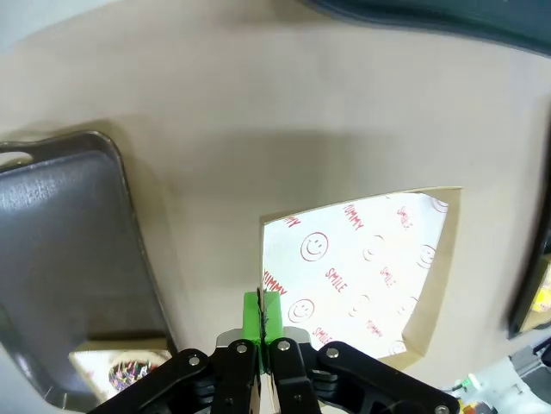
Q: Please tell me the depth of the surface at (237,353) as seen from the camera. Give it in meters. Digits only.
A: 0.100
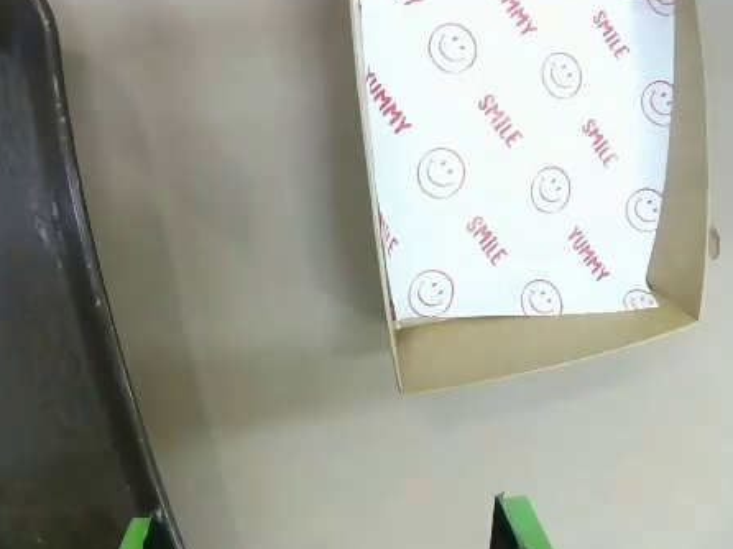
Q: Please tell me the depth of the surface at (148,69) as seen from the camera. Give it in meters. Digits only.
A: 0.177
